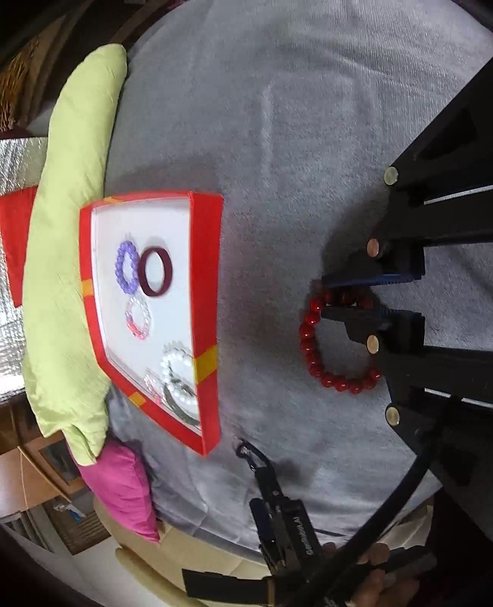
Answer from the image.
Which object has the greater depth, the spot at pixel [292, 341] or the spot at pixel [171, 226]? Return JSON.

{"value": "spot at pixel [171, 226]"}

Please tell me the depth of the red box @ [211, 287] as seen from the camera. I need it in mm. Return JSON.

{"value_mm": 163}

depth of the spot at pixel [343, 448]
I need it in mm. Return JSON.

{"value_mm": 149}

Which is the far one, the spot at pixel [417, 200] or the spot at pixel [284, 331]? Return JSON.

{"value": "spot at pixel [284, 331]"}

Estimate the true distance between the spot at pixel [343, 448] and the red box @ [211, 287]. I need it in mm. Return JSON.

{"value_mm": 161}

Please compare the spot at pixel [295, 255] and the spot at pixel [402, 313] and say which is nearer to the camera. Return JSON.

{"value": "spot at pixel [402, 313]"}

